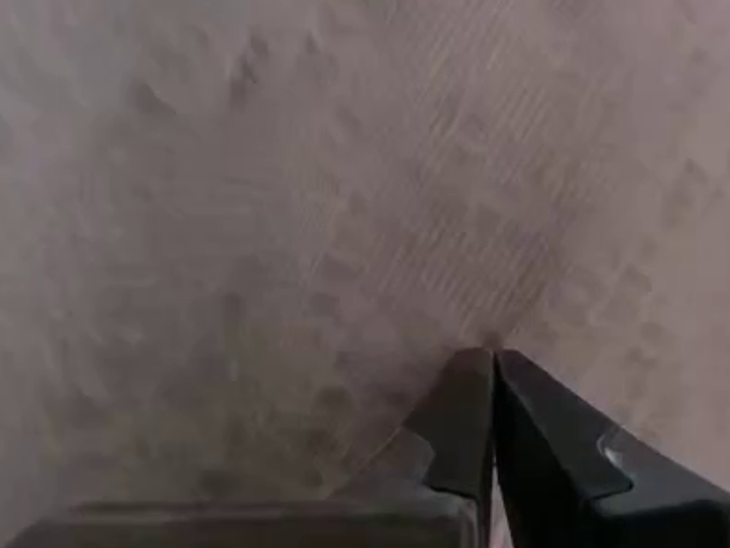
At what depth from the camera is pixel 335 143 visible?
0.349 feet

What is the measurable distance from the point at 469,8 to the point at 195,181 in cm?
5.8

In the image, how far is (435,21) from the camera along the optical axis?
108 millimetres

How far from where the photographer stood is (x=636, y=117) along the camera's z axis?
11.4cm

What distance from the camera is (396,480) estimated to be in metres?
0.062

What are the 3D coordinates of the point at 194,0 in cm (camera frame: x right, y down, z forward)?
(-2.7, -4.4, 10.1)

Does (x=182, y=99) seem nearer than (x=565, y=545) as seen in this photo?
No

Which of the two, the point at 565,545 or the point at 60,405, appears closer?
the point at 565,545

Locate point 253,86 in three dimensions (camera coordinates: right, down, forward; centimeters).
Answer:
(-1.8, -3.2, 10.4)

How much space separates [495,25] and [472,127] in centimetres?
2.0

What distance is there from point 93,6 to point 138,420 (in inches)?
2.58

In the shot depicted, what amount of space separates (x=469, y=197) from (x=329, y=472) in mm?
55

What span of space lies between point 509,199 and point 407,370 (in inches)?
1.46

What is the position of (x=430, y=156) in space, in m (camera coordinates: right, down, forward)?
(0.012, -0.021, 0.109)

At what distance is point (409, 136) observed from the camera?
0.108 m

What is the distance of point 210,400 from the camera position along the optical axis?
4.06 inches

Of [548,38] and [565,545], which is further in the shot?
[548,38]

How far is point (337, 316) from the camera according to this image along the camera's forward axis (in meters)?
0.107

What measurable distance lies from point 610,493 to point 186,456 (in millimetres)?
70

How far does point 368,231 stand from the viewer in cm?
10.7

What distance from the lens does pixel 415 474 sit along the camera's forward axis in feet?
0.207
